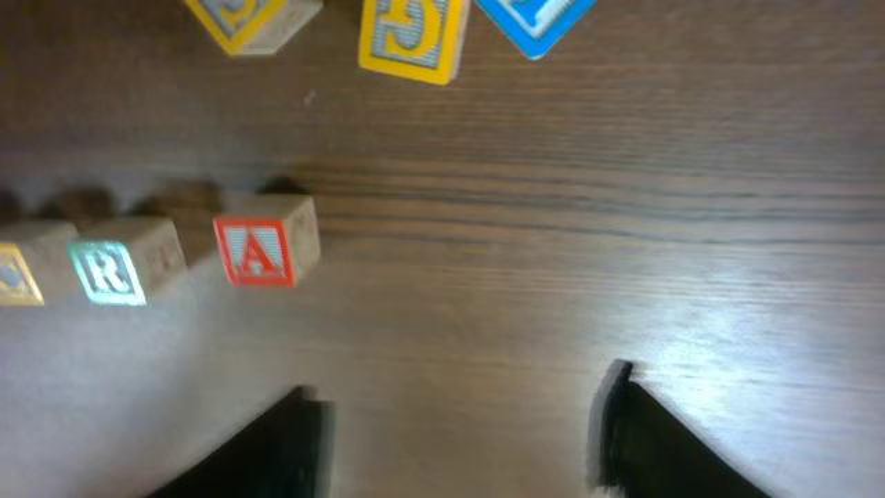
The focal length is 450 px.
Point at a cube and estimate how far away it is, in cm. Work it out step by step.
Position in the image: (266, 234)
Opposite edges: (218, 248), (317, 236)
Size in pixels = √((317 − 218)² + (248 − 236)²) = 100 px
Physical size ≈ 4.1 cm
Depth = focal length × physical size ÷ size in pixels = 450 × 4.1 ÷ 100 = 18.4 cm
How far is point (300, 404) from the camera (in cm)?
7.9
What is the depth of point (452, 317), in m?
0.219
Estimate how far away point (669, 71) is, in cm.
16.5
